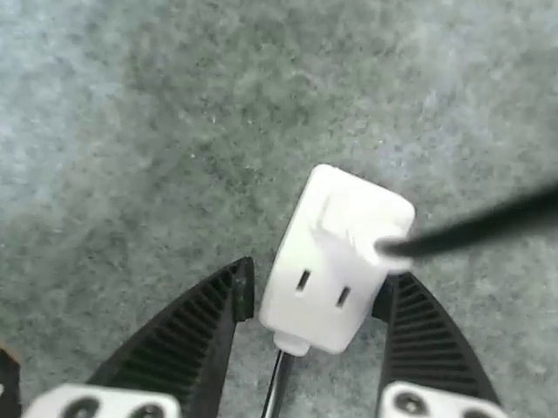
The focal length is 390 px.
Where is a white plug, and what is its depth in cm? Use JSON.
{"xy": [328, 274], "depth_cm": 11.5}
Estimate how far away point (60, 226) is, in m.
0.127
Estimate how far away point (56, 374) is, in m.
0.137
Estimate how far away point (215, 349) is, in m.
0.092
